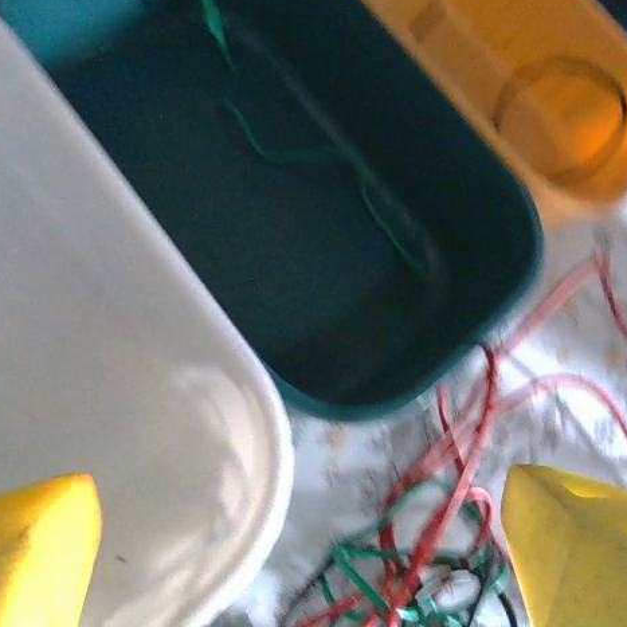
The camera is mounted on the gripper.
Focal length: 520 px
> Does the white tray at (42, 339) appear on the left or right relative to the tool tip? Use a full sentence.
The lateral correction needed for the white tray is to the left.
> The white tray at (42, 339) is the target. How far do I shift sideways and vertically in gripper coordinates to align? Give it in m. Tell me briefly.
It's 0.103 metres left and 0.033 metres down.
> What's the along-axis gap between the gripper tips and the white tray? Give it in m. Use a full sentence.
The approach depth from the fingertips to the white tray is about 0.115 metres.
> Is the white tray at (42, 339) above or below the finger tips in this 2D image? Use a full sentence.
In the 2D image, the white tray at (42, 339) is above the finger tips.
